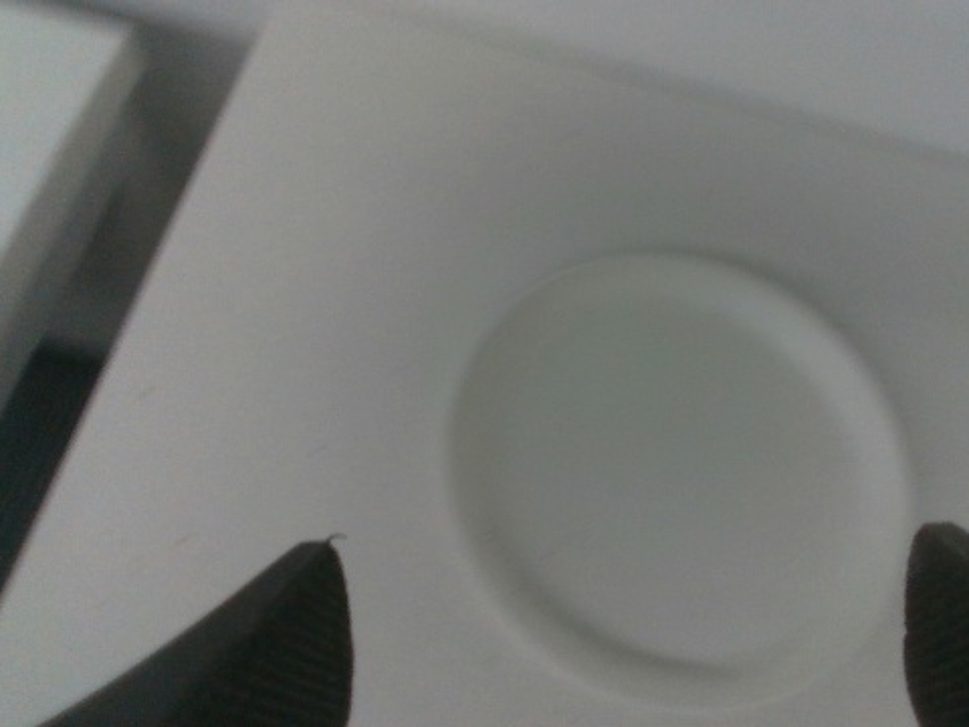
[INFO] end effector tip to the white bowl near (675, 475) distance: 27.5 centimetres.
